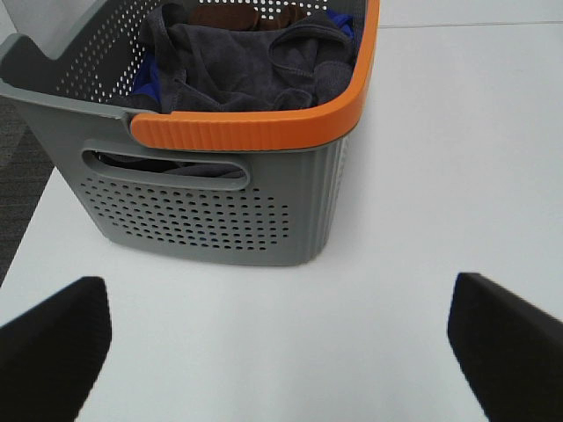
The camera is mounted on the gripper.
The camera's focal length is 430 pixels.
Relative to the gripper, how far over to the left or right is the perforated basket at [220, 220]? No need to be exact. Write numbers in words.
left by forty-five millimetres

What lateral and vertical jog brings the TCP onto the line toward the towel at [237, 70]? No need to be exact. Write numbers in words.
left by forty-four millimetres, up by twenty-four millimetres

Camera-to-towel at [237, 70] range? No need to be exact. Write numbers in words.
five hundred eighteen millimetres

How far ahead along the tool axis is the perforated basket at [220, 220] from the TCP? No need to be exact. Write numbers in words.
two hundred eighteen millimetres

